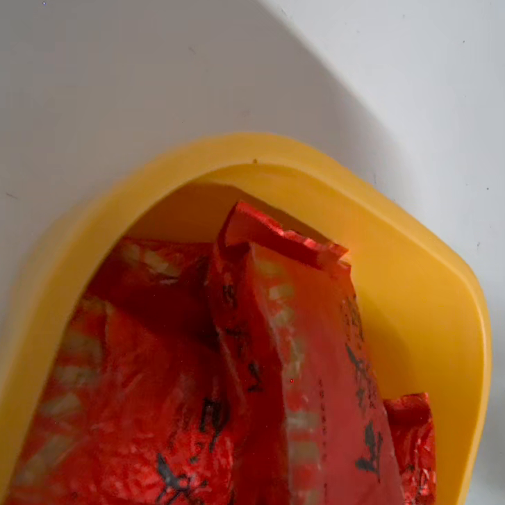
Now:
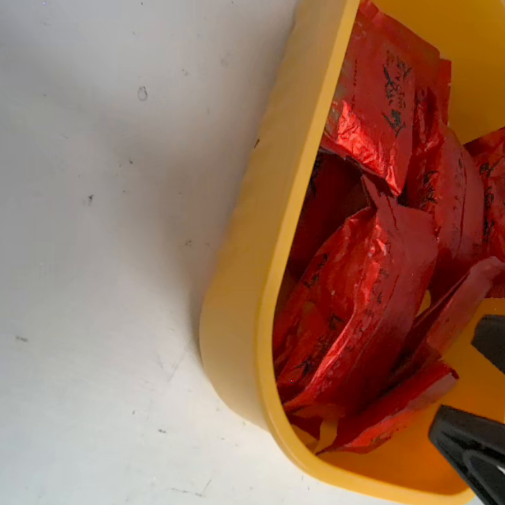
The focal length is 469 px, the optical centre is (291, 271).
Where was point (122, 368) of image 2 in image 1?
out of view
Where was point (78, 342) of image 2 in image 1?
out of view
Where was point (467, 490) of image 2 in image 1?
out of view
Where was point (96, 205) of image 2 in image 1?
out of view
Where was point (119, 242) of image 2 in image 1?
out of view
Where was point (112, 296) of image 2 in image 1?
out of view
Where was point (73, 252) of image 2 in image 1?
out of view
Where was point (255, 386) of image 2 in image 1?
out of view
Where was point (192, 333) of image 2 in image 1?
out of view
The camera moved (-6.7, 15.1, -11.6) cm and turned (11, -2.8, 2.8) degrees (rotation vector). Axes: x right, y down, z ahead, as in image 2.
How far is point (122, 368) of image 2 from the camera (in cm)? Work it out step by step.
In image 1: out of view, so can't triangulate
Estimated depth ~ 18.2 cm
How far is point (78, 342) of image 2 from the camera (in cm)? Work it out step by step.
In image 1: out of view, so can't triangulate
Estimated depth ~ 17.2 cm
